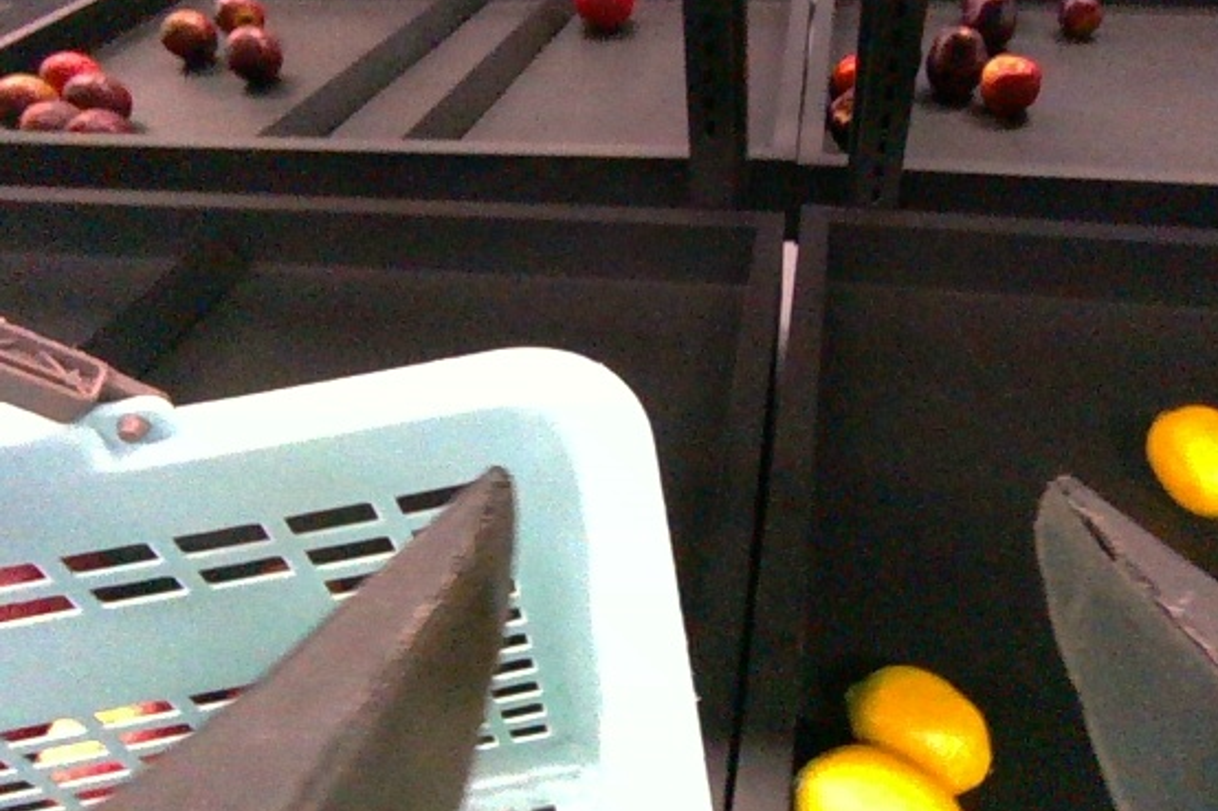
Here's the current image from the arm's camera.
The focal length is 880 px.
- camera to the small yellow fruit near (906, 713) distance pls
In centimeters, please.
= 47.6
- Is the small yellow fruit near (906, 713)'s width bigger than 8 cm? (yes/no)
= No.
